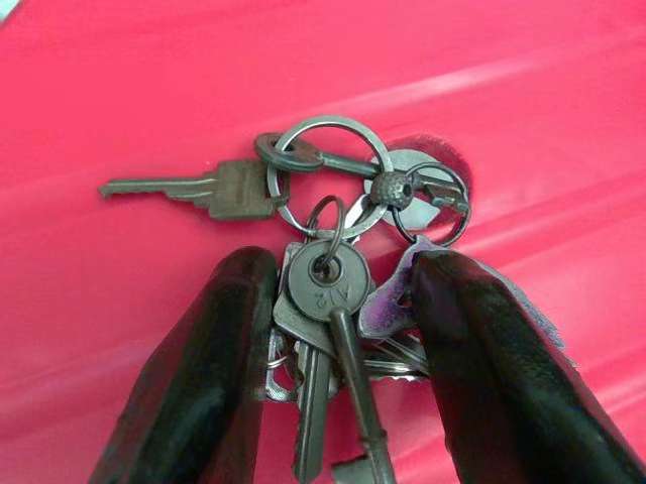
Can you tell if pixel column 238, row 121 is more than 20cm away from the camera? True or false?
false
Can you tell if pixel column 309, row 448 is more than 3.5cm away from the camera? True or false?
true
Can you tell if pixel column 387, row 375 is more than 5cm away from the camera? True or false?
true
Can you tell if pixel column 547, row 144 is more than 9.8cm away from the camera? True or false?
true
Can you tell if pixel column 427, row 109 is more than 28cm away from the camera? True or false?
false
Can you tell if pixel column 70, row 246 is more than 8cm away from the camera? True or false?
true
